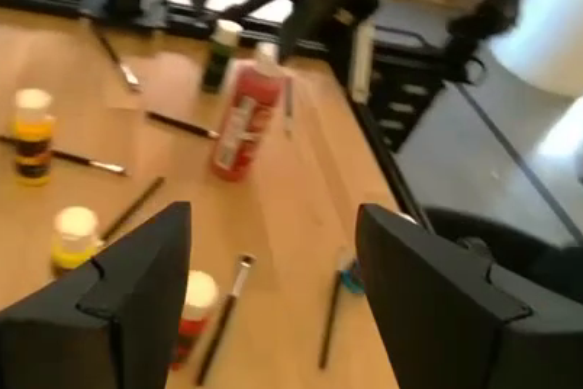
Operator: In a mirrored, selfie-style preview of this shot, which way from the yellow bottle @ (32, 128) is the white cap @ (200, 283): left or right?
Robot: left
Operator: In a mirror-image copy of this photo, is the white cap @ (200, 283) to the left or right of the yellow bottle @ (32, 128)?
Robot: left
